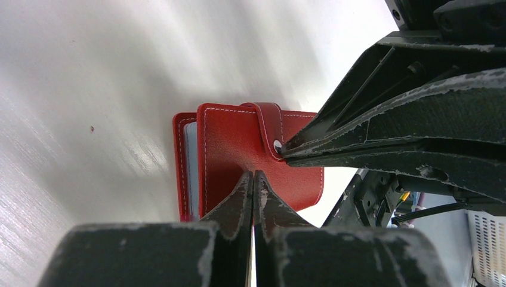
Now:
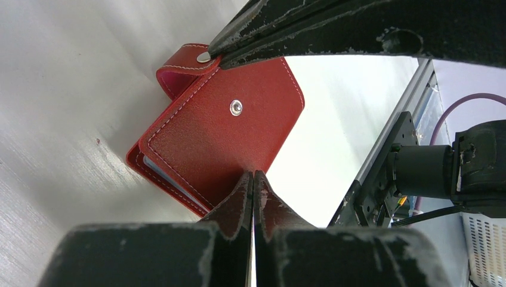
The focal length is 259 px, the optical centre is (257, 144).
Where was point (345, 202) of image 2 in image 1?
[345, 196]
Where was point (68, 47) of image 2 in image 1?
[62, 34]
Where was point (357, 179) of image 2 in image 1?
[358, 173]
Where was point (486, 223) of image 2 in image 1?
[492, 222]
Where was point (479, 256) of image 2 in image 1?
[483, 254]
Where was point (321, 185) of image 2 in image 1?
hidden
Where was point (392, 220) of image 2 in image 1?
[393, 215]
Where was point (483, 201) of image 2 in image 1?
[486, 199]
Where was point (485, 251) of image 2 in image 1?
[490, 249]
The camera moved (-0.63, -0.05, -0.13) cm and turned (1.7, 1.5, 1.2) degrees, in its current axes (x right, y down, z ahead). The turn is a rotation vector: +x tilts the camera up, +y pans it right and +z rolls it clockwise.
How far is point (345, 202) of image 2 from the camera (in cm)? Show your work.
Same point in image 1: (345, 196)
Lens distortion: small
Without the rotation = (345, 196) rotated by (-1.7, -1.5, -1.2) degrees = (339, 202)
Disparity in x = 339 − 345 = -6 px, too small to triangulate
Estimated depth ≈ 26.3 cm
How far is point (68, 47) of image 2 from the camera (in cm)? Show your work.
Same point in image 1: (62, 34)
Lens distortion: small
Without the rotation = (62, 34) rotated by (-1.7, -1.5, -1.2) degrees = (51, 45)
Disparity in x = 51 − 68 = -17 px
Pixels from centre = 51 − 257 = -206 px
Depth = (focal length × move right − pixels from centre × move ahead) ÷ disparity = (259 × (-0.63) − (-206) × (-0.13)) ÷ (-17) = (-163.17 − 26.78) ÷ (-17) = -189.95 ÷ (-17) = 11.2 cm
